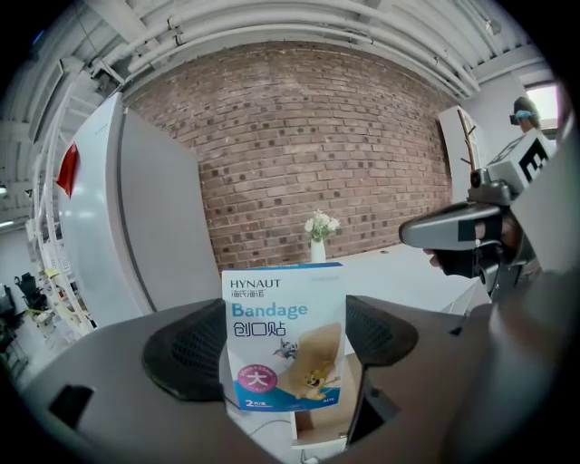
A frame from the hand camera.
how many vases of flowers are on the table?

just one

i need the depth for point column 253, row 175
Give it in m. Digits only.

0.756

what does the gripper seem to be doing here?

it seems to be picking up or moving a box of bandages.

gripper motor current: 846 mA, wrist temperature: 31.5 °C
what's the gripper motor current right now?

the gripper motor current is 846 mA.

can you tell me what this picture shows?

a gripper is holding a blue and white bandage box in front of a white table, with a brick wall, a vase of white flowers and another gripper device in the background.

